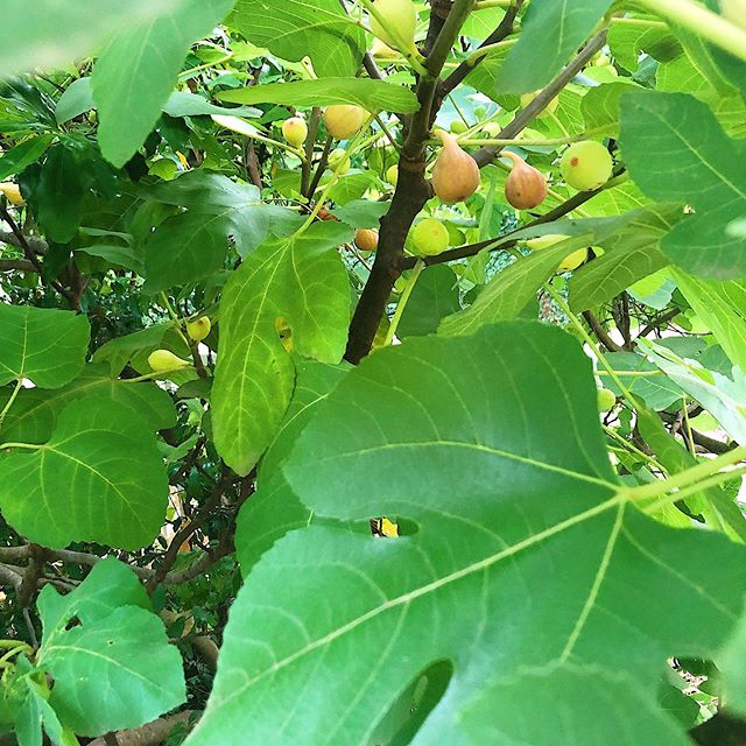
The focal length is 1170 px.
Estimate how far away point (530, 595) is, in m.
0.559
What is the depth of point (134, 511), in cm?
90.4
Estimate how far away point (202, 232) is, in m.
0.978
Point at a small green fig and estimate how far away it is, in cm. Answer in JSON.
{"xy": [586, 166], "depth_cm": 80.6}
